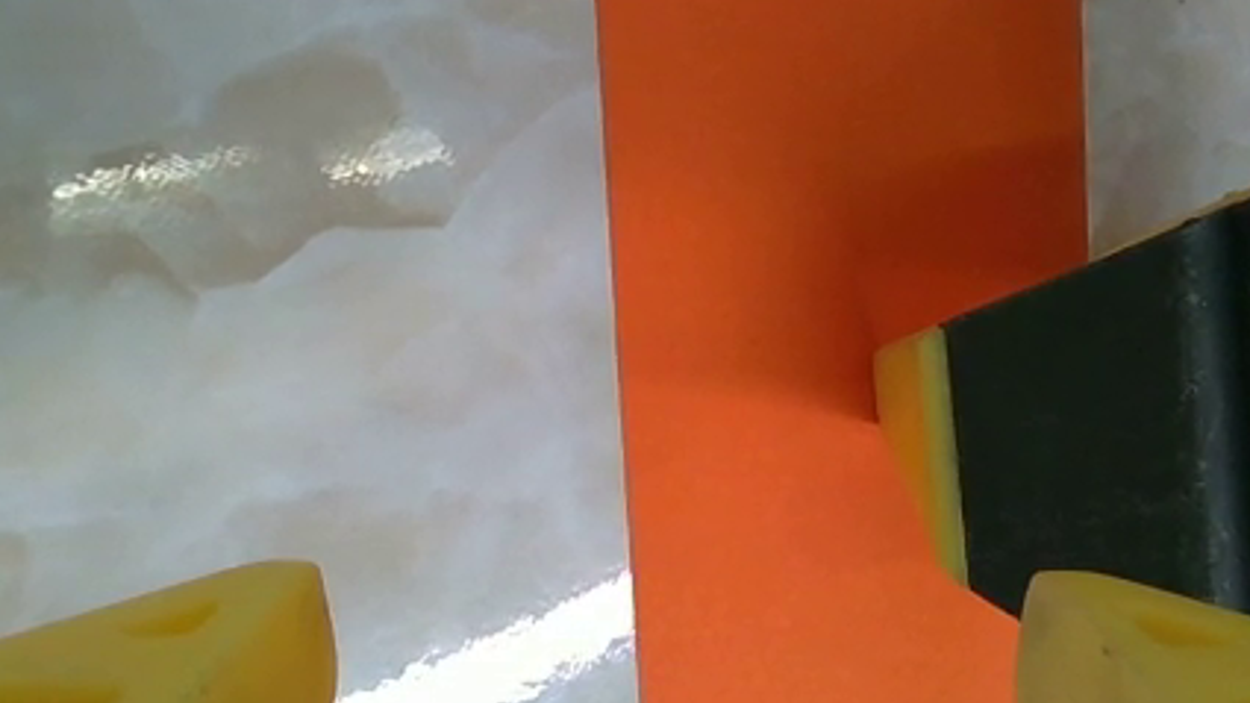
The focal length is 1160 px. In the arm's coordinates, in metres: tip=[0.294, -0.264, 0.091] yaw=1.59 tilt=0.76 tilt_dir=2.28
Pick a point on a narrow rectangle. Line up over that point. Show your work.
Narrow rectangle: pixel (836, 225)
Going straight down, the gripper lands at: (344, 456)
Gap right in the picture ≈ 0.086 m
Gap up in the picture ≈ 0.030 m
Picture right, in the arm's axes = (cos(yaw), sin(yaw)) = (cos(1.59), sin(1.59)) = (-0.019, 1.000)
Picture up, in the arm's axes = (-sin(yaw), cos(yaw)) = (-1.000, -0.019)
Move = gap right × picture right + gap up × picture up = 0.086 × (-0.019, 1.000) + 0.030 × (-1.000, -0.019) = (-0.032, 0.085) m
Goal = tip + move = (0.294, -0.264) + (-0.032, 0.085) = (0.262, -0.179) m
Distance to move = √((-0.032)² + 0.085²) = 0.091 m
Lined up to begin with (within 0.02 m)? 0.091 ≥ 0.02, so no
